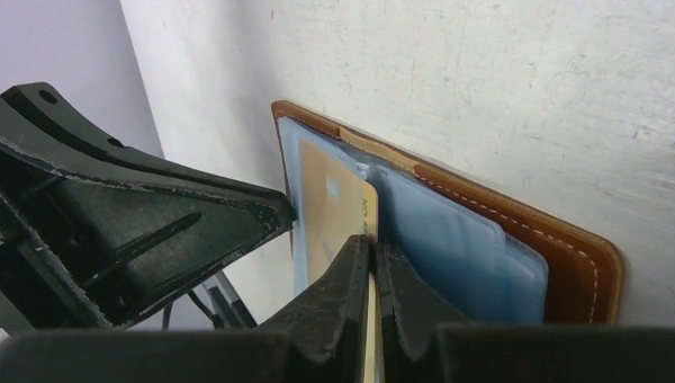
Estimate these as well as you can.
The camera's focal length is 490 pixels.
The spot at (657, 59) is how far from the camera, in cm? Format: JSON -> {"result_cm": 6.7}
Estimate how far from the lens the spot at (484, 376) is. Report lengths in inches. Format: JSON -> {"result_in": 1.3}
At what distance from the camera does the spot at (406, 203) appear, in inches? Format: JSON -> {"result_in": 5.3}
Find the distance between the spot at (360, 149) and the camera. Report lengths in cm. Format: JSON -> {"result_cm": 15.8}
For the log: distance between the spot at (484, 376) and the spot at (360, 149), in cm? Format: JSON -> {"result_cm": 12.8}
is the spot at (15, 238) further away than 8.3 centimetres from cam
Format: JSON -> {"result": true}
